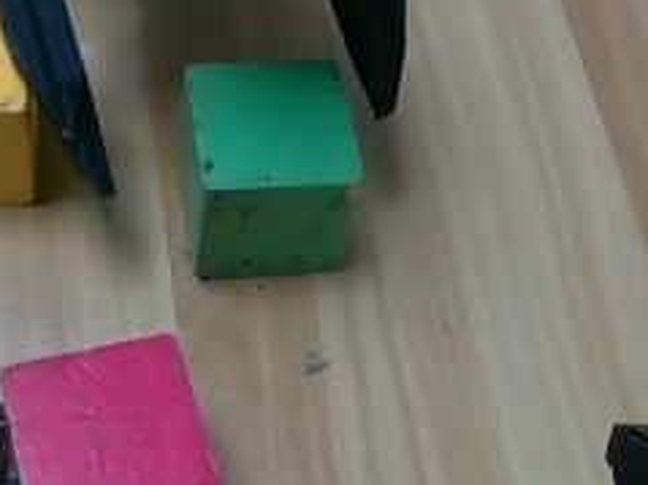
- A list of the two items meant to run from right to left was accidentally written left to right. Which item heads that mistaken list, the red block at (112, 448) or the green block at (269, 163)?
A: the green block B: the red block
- B
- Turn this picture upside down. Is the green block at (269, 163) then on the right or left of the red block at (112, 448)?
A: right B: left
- B
